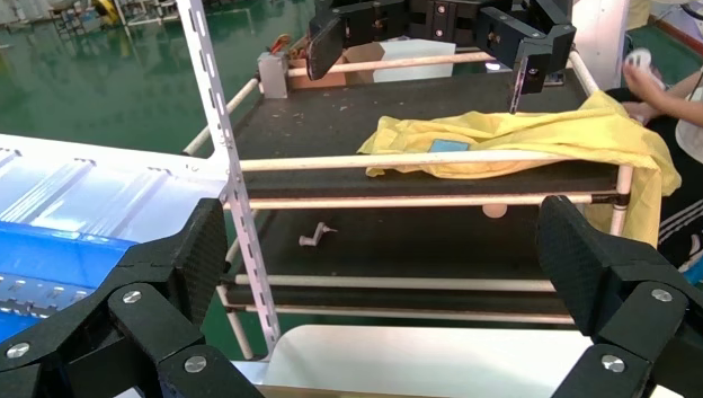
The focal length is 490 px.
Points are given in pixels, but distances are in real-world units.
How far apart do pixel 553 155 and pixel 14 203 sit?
952 millimetres

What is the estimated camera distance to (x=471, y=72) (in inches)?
67.03

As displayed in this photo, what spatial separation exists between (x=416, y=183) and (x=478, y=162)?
0.471 ft

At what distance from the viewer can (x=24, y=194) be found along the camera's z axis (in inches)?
25.33

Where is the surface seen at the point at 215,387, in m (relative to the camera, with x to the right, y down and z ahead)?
(-0.023, 0.031, 0.082)

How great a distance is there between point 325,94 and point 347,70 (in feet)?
0.366

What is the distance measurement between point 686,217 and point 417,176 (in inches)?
33.51

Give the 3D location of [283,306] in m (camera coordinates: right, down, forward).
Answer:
(-0.189, 0.296, 1.367)

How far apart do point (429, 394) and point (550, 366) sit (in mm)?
184

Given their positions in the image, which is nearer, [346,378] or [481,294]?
[346,378]

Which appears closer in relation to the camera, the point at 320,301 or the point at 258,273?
the point at 258,273

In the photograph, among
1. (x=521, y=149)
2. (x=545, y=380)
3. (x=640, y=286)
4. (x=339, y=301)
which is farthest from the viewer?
(x=339, y=301)

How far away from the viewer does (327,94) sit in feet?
5.524

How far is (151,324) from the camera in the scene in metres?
0.098

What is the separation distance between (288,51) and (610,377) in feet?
5.887

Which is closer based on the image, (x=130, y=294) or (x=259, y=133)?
(x=130, y=294)

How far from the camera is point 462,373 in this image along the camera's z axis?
719 millimetres

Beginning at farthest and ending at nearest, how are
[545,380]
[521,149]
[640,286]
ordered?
[521,149] > [545,380] > [640,286]

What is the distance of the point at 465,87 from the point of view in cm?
156.7

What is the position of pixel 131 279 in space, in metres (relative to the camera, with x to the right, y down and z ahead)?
(-0.051, 0.019, 0.115)

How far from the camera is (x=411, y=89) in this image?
159.6cm

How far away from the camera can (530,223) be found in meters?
1.517

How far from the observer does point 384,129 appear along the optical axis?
132.8 centimetres
